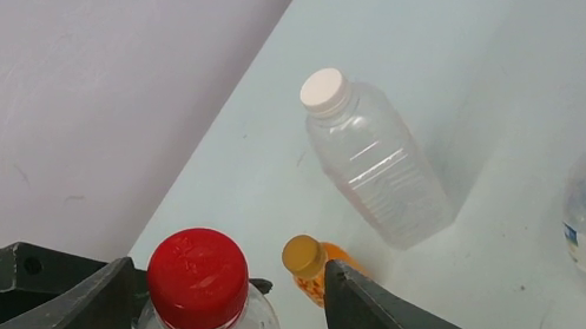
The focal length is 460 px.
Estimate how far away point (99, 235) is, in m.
0.841
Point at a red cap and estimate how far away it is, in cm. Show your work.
Location: (198, 267)
Edges: (147, 281), (248, 281)
Size in pixels = 248 − 147 = 101 px
Physical size ≈ 3.1 cm
Depth = focal length × physical size ÷ size in pixels = 460 × 3.1 ÷ 101 = 14.1 cm
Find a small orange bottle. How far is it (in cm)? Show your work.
Location: (305, 256)
Edges: (298, 287), (338, 247)
Size in pixels = √((338 − 298)² + (287 − 247)²) = 57 px
Physical size ≈ 5.7 cm
Depth = focal length × physical size ÷ size in pixels = 460 × 5.7 ÷ 57 = 46.0 cm
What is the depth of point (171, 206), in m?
0.808
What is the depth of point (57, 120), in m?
0.735
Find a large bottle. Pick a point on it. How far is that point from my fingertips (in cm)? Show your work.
Where the fingertips would meet: pixel (227, 270), depth ≈ 14.9 cm
Large bottle: pixel (371, 158), depth ≈ 39.6 cm
Ahead = object depth − fingertip depth = 39.6 − 14.9 = 24.7 cm
Right of the fingertips ≈ 12.2 cm
Down from the fingertips ≈ -6.8 cm
Straight-line distance = √(ahead² + right² + down²) = √(24.7² + 12.2² + (-6.8)²) = 28.4 cm
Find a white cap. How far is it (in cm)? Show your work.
Location: (327, 90)
Edges: (305, 108), (345, 78)
Size in pixels = √((345 − 305)² + (108 − 78)²) = 50 px
Physical size ≈ 3.8 cm
Depth = focal length × physical size ÷ size in pixels = 460 × 3.8 ÷ 50 = 35.0 cm
